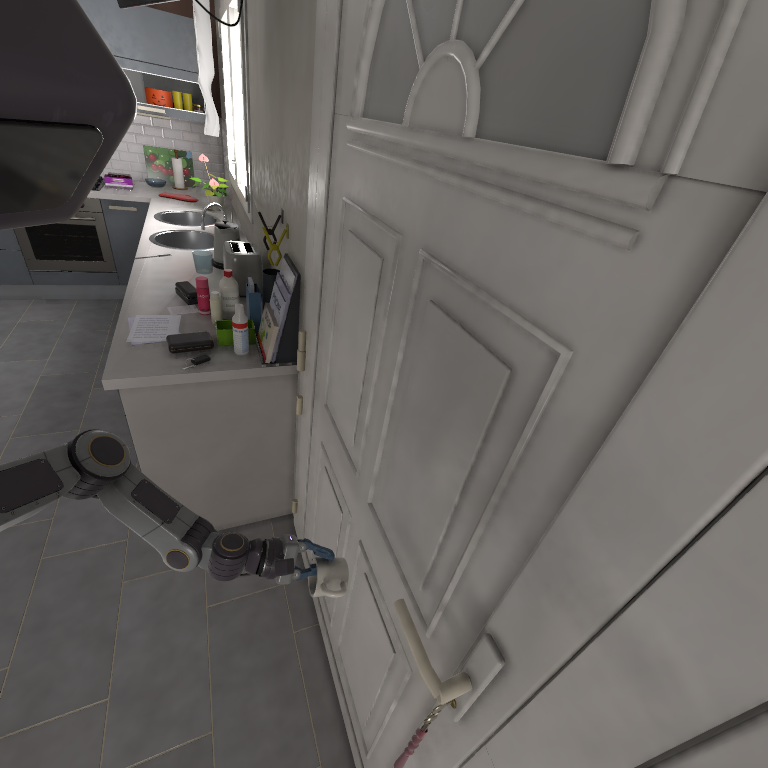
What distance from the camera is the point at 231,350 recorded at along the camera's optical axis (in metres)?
1.44

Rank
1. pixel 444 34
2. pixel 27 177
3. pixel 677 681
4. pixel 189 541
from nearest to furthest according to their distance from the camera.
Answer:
pixel 27 177 < pixel 677 681 < pixel 444 34 < pixel 189 541

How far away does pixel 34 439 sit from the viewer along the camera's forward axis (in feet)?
6.80

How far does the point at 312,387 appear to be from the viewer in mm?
1253

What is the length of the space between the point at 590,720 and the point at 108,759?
1532 millimetres

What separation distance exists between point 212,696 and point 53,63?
68.94 inches

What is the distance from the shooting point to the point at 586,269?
32.8 cm

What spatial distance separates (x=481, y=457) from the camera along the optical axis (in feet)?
1.60

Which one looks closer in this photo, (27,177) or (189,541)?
(27,177)

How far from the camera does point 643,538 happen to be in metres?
0.29

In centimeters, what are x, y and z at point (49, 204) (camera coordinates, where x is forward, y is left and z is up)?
(12.6, 11.0, 5.9)

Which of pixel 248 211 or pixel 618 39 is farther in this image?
pixel 248 211

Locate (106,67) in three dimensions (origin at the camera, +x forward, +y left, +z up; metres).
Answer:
(0.105, 0.076, 0.087)

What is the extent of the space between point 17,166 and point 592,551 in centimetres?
42.3

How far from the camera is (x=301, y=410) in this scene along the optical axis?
143.1 cm

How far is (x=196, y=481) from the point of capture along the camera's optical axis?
62.47 inches

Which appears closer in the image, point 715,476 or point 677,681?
point 715,476

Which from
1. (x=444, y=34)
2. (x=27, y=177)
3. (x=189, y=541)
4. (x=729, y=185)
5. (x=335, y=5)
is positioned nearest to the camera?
(x=27, y=177)

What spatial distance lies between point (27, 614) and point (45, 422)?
3.824ft

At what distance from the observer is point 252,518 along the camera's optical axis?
1855 mm

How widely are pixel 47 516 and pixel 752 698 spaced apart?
7.693ft

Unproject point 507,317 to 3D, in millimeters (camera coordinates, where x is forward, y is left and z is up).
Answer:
(412, -133, 72)

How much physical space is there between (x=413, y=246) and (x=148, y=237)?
7.781 ft
